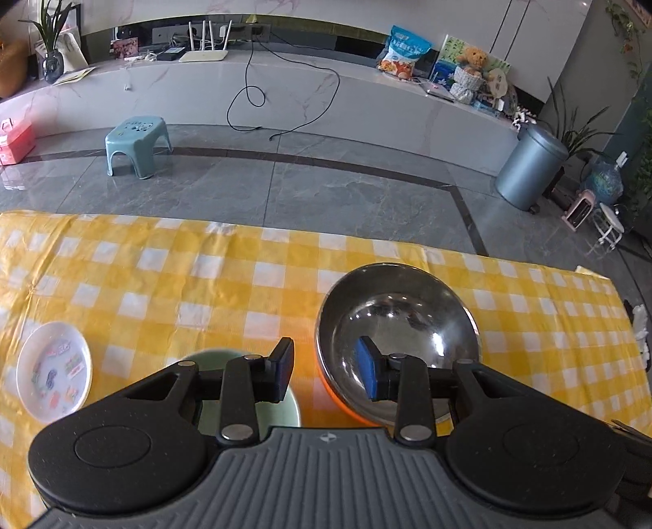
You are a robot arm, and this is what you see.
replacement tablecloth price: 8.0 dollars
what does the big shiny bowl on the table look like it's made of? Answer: it looks like it's made of polished metal, probably stainless steel.
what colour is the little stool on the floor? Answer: light blue
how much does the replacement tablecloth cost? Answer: the replacement tablecloth costs 8.0 dollars.
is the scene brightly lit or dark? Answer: brightly lit
What's the depth to the pale green bowl at (291,409)? Answer: 0.177 meters
